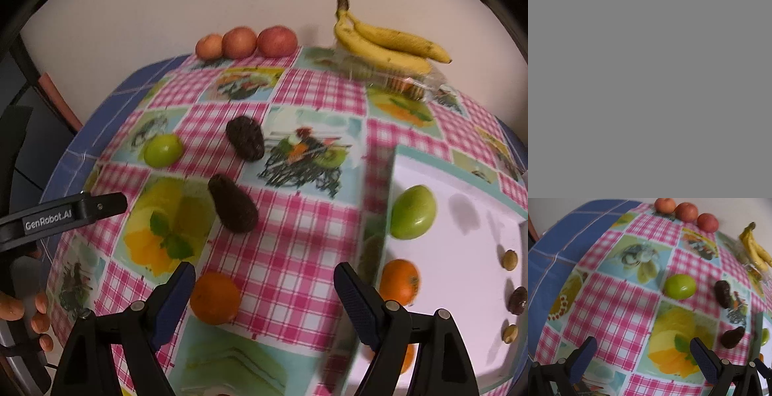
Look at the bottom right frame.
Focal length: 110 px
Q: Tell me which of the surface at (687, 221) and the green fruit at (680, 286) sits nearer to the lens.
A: green fruit at (680, 286)
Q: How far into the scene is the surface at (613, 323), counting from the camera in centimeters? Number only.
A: 14.7
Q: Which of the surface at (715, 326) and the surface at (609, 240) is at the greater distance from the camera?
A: surface at (609, 240)
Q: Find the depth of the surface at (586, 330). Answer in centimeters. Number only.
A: 13.6
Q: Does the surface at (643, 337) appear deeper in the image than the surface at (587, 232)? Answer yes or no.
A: No.
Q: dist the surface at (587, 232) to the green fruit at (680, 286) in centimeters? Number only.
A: 25.9
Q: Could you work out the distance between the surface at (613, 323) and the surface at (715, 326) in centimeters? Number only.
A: 16.9
